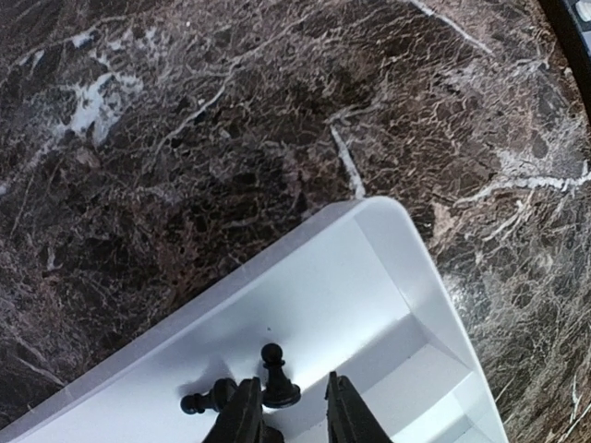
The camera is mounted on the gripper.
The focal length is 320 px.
Q1. Please report the distance between the lens and the spot at pixel (x=160, y=107). (in inches) Spell it out.
A1. four inches

Q2. distance camera the spot at pixel (x=126, y=137)
(in inches) Spell it out.
A2. four inches

Q3. please estimate depth for the spot at pixel (x=237, y=208)
(in inches) Spell it out.
A3. four inches

Q4. Estimate depth: the spot at pixel (x=188, y=236). (in inches) Spell it out.
A4. four inches

